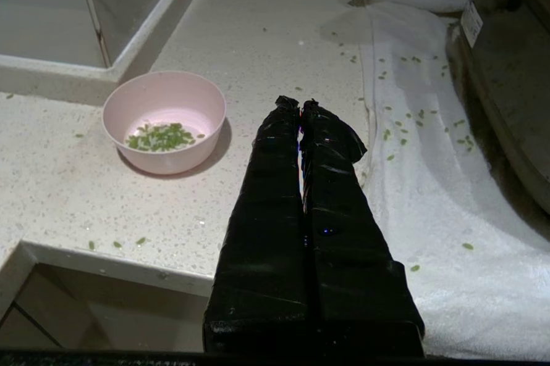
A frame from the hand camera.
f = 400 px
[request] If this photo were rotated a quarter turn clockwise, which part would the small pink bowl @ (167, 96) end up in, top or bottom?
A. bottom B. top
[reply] B. top
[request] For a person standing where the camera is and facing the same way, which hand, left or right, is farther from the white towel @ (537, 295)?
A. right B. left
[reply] B. left
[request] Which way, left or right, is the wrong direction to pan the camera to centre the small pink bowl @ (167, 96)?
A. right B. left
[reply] A. right
